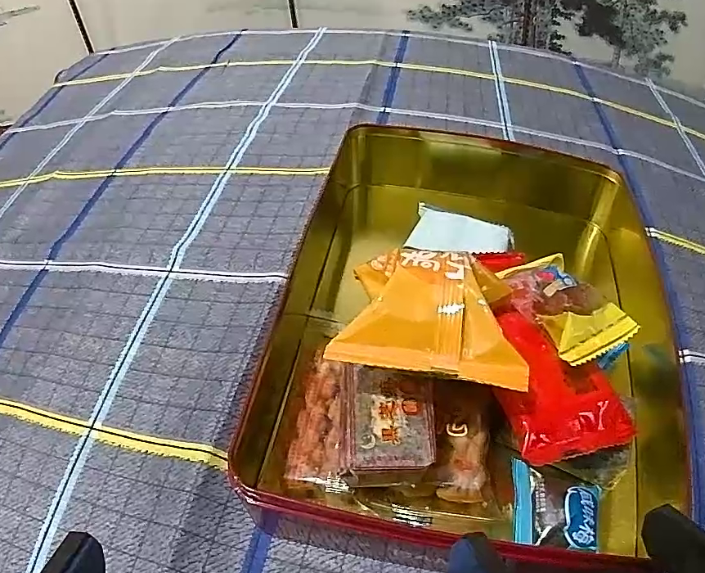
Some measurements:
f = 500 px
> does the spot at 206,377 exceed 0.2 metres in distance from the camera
Yep
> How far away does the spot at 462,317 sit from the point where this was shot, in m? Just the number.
0.166
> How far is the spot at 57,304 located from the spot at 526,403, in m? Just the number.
0.274
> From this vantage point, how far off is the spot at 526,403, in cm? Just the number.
17.4
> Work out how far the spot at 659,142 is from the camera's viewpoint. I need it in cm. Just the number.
41.8
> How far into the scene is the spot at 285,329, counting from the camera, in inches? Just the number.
8.3
